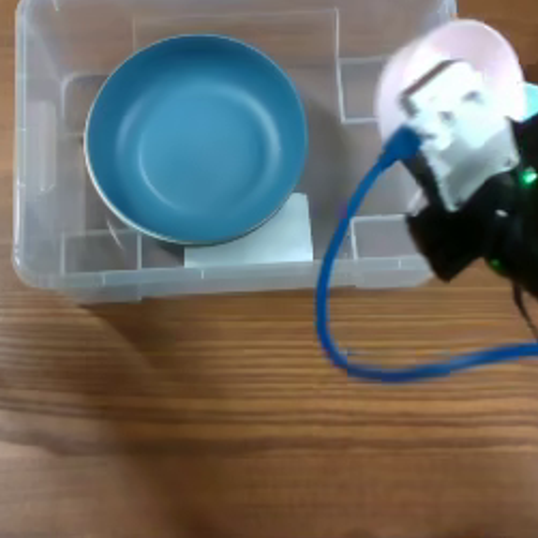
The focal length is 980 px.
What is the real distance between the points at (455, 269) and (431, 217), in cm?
5.3
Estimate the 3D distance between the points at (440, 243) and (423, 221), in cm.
2.6
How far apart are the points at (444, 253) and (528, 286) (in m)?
0.072
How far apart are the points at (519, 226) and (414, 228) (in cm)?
6.6
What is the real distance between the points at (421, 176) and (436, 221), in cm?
3.3
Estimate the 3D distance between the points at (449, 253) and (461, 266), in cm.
1.9
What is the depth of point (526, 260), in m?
0.570
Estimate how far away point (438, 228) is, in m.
0.620
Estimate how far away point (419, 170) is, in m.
0.635
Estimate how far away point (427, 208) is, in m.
0.611
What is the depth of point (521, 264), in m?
0.573
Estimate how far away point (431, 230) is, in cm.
61.9
